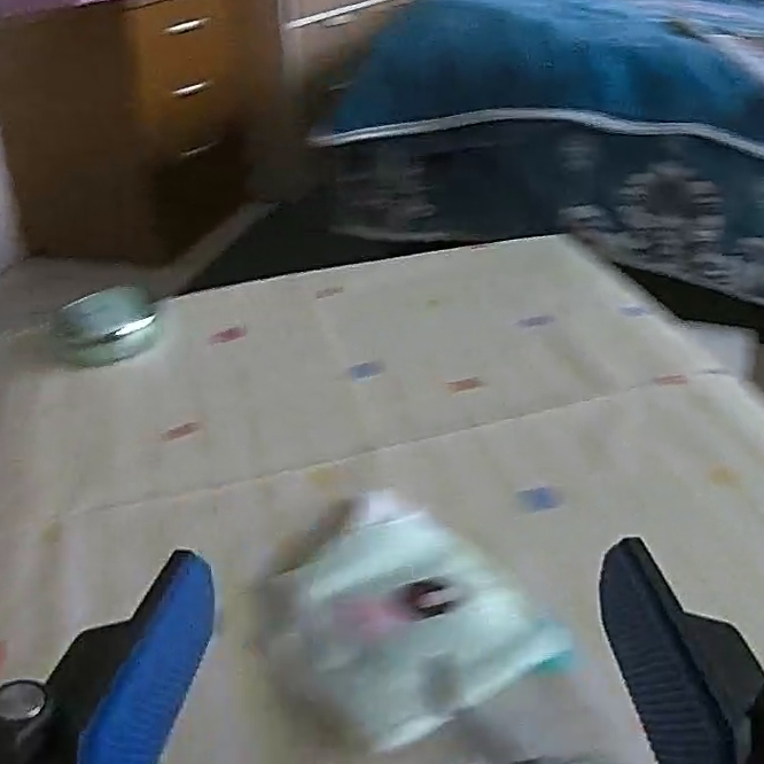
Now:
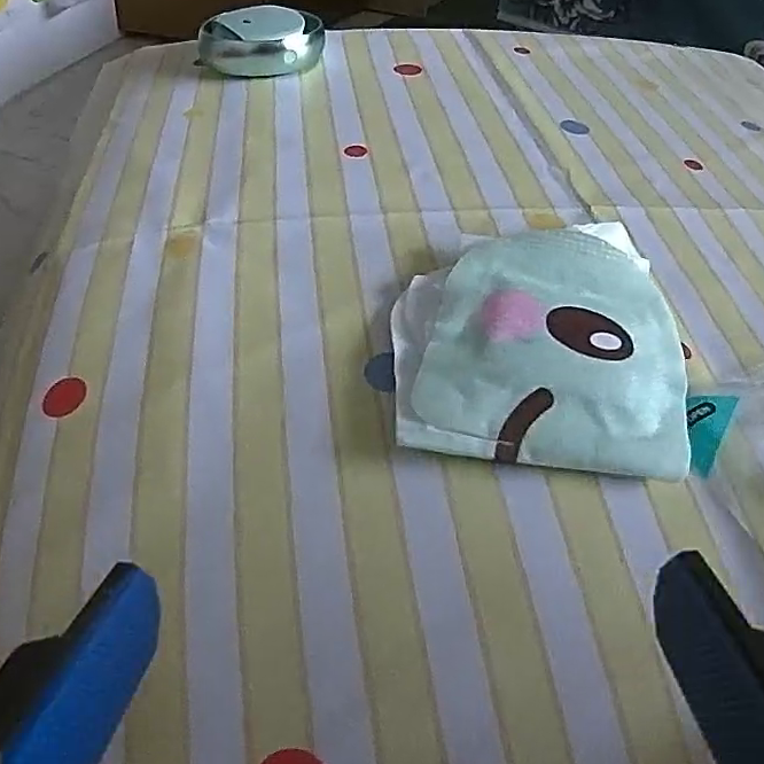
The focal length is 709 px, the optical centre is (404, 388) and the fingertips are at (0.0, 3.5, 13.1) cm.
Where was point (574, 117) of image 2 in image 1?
[362, 359]
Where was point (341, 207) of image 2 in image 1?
[167, 487]
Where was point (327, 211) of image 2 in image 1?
[164, 491]
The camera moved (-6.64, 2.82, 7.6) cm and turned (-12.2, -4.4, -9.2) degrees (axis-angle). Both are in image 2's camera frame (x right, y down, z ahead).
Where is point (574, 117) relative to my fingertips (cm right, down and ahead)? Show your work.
Match in image 1: (362, 359)
Lens distortion: too large to triangulate
Depth ≈ 32.0 cm
Right of the camera ≈ 8.2 cm
Down from the camera ≈ -13.2 cm
From the fingertips = (right, down, depth) − fingertips = (8.2, -13.2, 32.0) − (0.0, 3.5, 13.1) = (8.2, -16.7, 18.9) cm
Between the fingers? no
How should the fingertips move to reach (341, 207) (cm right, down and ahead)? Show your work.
Match in image 1: (167, 487)
Lens distortion: too large to triangulate
Depth ≈ 25.5 cm
Right of the camera ≈ -2.4 cm
Down from the camera ≈ -6.7 cm
From the fingertips = (right, down, depth) − fingertips = (-2.4, -6.7, 25.5) − (0.0, 3.5, 13.1) = (-2.4, -10.2, 12.4) cm
Between the fingers? no
